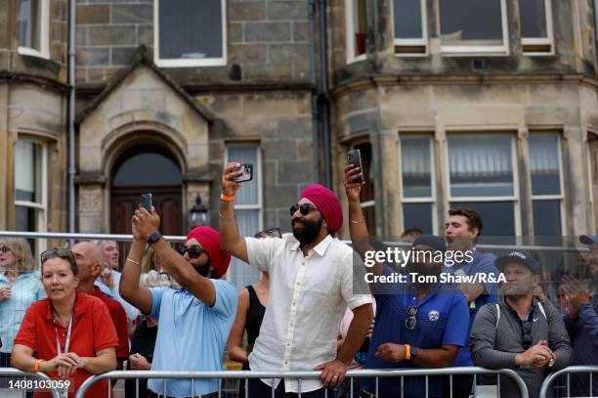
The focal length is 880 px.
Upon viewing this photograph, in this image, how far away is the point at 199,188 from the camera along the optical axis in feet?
48.1

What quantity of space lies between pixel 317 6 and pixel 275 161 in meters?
2.99

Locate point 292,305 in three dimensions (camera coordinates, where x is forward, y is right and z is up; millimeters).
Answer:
(5406, -39, -658)

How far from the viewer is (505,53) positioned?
15.3 metres

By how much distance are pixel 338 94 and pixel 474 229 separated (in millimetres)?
8846

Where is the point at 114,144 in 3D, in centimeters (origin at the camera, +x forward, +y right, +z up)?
(1480, -311, 93)

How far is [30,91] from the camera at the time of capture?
14406 mm

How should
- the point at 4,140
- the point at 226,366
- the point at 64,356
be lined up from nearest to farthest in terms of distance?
the point at 64,356, the point at 226,366, the point at 4,140

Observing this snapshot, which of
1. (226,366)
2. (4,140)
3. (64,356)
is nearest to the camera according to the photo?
(64,356)

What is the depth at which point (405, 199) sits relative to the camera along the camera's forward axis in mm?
14805

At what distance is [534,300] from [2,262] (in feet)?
14.2

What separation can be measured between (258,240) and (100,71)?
1016 centimetres

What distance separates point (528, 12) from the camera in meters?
15.8

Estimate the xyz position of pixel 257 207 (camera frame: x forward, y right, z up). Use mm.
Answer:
(15078, -715, -152)

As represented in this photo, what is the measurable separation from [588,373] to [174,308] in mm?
2804

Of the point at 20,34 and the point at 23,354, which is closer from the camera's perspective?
the point at 23,354

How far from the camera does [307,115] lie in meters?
15.1

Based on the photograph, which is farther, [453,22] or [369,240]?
[453,22]

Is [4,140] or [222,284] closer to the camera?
[222,284]

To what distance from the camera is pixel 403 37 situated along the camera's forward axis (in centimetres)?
1534

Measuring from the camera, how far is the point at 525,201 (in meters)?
14.9

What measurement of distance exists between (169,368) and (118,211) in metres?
9.96

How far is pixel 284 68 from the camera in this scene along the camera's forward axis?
1522 cm
